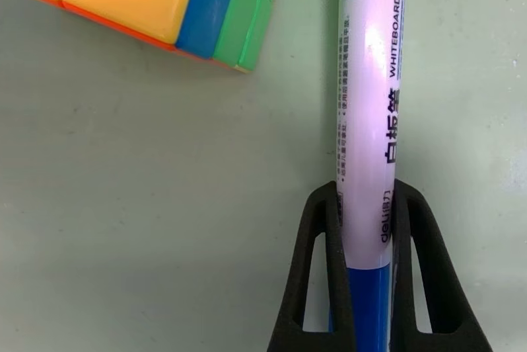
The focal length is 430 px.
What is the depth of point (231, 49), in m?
0.09
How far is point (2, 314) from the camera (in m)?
0.14
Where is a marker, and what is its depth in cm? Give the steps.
Position in the image: (368, 141)
Endpoints: (336, 182), (393, 183)
Apparent size = √((393 − 336)² + (183 − 182)²) = 57 px
True size ≈ 1.4 cm
Distance = focal length × true size / apparent size = 430 × 1.4 / 57 = 10.6 cm
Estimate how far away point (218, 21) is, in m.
0.08
